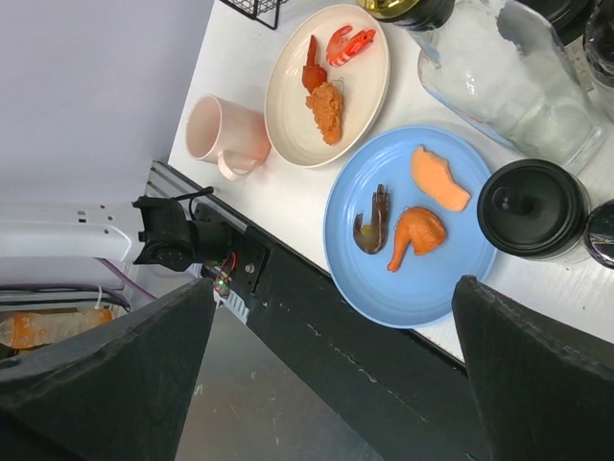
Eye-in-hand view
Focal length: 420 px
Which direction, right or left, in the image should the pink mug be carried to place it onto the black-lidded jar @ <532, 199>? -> Right
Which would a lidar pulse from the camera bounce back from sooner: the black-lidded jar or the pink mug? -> The black-lidded jar
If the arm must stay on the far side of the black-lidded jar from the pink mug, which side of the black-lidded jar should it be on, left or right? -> Right
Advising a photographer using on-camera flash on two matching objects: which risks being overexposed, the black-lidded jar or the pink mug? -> The black-lidded jar
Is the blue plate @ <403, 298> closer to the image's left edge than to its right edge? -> No
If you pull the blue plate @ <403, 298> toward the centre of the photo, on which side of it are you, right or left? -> Left
